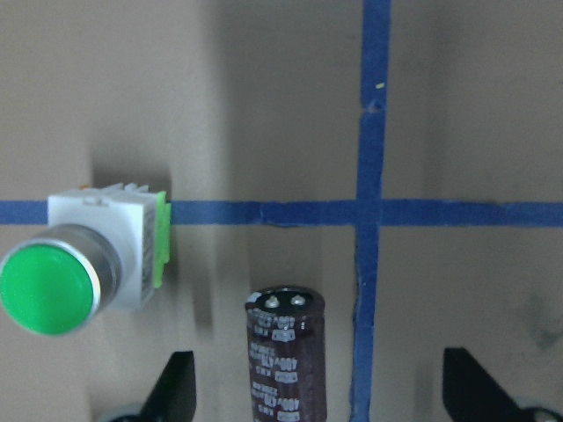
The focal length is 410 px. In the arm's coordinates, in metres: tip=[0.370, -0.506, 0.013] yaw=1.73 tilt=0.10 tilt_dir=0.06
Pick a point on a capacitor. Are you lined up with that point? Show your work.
Capacitor: pixel (284, 314)
Spot straight below the gripper: (315, 358)
Offset right in the image ≈ -0.011 m
Offset up in the image ≈ 0.024 m
Image right, in the arm's axes = (cos(yaw), sin(yaw)) = (cos(1.73), sin(1.73)) = (-0.159, 0.987)
Image up, in the arm's axes = (-sin(yaw), cos(yaw)) = (-0.987, -0.159)
Move = offset right × image right + offset up × image up = -0.011 × (-0.159, 0.987) + 0.024 × (-0.987, -0.159) = (-0.022, -0.015) m
Goal = tip + move = (0.370, -0.506) + (-0.022, -0.015) = (0.348, -0.521) m
Distance to move = √((-0.022)² + (-0.015)²) = 0.027 m
Lined up (within 0.02 m)? 0.027 ≥ 0.02, so no
